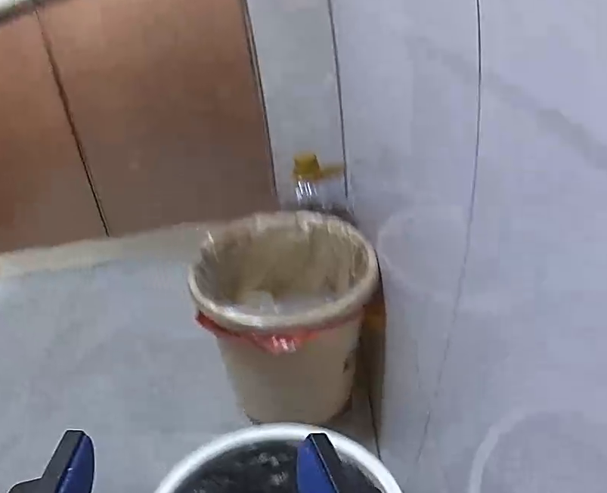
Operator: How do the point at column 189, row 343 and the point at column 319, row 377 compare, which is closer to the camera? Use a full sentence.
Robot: Between the point at column 319, row 377 and the point at column 189, row 343, the nearer to the camera turns out to be the point at column 319, row 377.
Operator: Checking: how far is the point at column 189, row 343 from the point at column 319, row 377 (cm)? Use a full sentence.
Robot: In the real scene, the point at column 189, row 343 and the point at column 319, row 377 are separated by 37.2 cm, point to point.
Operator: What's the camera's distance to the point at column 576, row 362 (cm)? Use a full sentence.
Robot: The point at column 576, row 362 appears at a camera distance of 17.9 cm.
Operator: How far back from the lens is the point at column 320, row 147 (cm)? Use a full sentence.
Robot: The distance from the camera to the point at column 320, row 147 is 89.7 cm.
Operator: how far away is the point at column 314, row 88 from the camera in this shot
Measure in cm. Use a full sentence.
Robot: The point at column 314, row 88 is at a depth of 83.4 cm.
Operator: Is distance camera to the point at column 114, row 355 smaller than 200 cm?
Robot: yes
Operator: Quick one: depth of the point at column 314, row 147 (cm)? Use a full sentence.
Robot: From the look of it, the point at column 314, row 147 is 89.5 cm from the camera.
